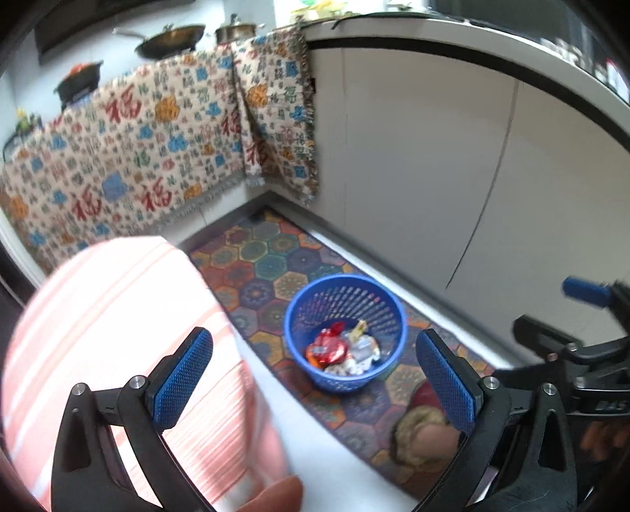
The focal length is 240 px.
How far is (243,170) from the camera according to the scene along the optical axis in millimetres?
934

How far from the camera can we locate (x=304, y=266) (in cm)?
90.9

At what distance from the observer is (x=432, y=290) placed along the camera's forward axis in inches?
28.22

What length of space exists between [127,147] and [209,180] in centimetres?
36.1

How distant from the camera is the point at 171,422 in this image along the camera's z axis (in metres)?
0.060

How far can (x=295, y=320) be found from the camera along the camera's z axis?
537 mm

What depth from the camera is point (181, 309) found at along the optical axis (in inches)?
10.48

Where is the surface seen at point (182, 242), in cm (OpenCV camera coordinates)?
(-55.0, -7.4, 91.4)

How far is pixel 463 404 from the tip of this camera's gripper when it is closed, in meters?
0.088

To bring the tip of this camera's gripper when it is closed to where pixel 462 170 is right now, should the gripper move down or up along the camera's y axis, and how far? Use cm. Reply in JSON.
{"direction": "up", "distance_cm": 23.1}

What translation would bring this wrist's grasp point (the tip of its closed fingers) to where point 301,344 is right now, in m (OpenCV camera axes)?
(-0.030, 0.174, 0.450)

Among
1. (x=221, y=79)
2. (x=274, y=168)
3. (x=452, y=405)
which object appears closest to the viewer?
(x=452, y=405)

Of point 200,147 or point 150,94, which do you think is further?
point 200,147

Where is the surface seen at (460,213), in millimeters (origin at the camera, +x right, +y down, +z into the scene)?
(351, -111, 495)

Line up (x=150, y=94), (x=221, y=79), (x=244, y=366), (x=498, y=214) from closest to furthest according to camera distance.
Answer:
(x=244, y=366) → (x=498, y=214) → (x=150, y=94) → (x=221, y=79)

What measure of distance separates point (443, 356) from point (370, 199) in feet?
2.178

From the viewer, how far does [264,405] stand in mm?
334

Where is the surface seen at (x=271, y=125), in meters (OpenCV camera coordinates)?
(-0.136, -0.444, 0.707)

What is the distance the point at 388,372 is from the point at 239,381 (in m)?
0.541

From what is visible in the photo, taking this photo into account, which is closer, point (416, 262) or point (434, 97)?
point (434, 97)

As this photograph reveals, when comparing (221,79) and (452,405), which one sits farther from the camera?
(221,79)

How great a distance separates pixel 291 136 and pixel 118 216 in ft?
2.129

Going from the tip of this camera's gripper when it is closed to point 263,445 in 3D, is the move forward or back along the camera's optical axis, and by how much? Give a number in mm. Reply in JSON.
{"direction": "forward", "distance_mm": 127}

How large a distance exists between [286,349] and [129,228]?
683 millimetres

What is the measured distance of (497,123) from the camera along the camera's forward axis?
0.305 meters

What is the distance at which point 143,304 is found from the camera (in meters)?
0.273
